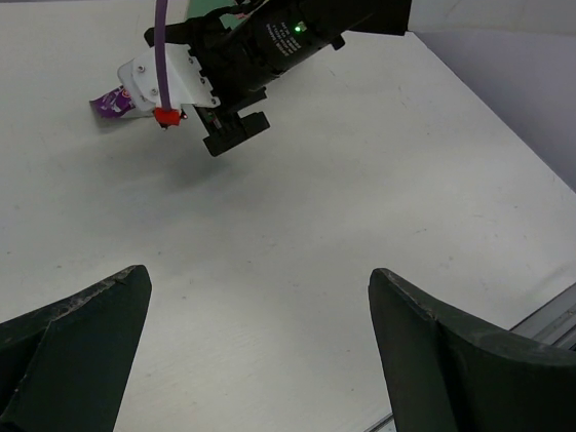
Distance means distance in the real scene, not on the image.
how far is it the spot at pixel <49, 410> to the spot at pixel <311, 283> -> I get 37.3 cm.
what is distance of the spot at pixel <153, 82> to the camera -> Somewhere near 32.4 cm.
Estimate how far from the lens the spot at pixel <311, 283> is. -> About 44.6 cm from the camera.
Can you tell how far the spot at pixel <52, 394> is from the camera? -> About 8.3 cm.
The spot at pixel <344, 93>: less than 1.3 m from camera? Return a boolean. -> true
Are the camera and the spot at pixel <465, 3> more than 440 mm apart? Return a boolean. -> false
